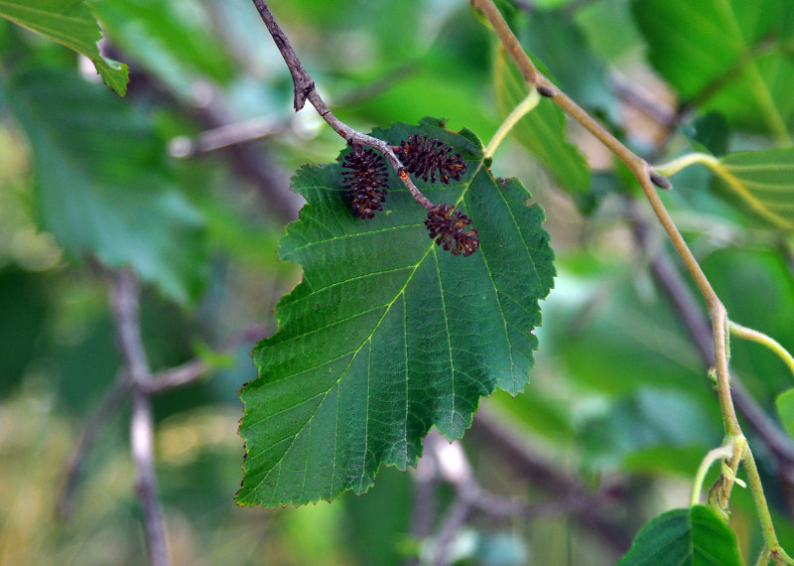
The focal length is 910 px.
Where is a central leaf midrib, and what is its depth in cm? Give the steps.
Position in the image: (370, 335)
Endpoints: (257, 487), (483, 159)
Size in the image = √((483 - 257)² + (487 - 159)²) = 398 px
Actual size ≈ 8.4 cm
Distance = focal length · actual size / size in the image = 910 · 8.4 / 398 = 19.2 cm
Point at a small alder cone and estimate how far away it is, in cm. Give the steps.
Position in the image: (364, 182)
Endpoints: (360, 147), (368, 218)
Size in the image = √((368 - 360)² + (218 - 147)²) = 71 px
Actual size ≈ 1.5 cm
Distance = focal length · actual size / size in the image = 910 · 1.5 / 71 = 19.2 cm
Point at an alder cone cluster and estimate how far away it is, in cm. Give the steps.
Position in the image: (423, 167)
Endpoints: (349, 153), (478, 234)
Size in the image = √((478 - 349)² + (234 - 153)²) = 152 px
Actual size ≈ 3.1 cm
Distance = focal length · actual size / size in the image = 910 · 3.1 / 152 = 18.6 cm
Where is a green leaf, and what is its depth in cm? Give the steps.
Position in the image: (389, 330)
Endpoints: (255, 502), (502, 181)
Size in the image = √((502 - 255)² + (502 - 181)²) = 405 px
Actual size ≈ 8.4 cm
Distance = focal length · actual size / size in the image = 910 · 8.4 / 405 = 18.9 cm
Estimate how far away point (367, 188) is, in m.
0.18
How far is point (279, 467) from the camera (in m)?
0.18
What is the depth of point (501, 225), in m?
0.20
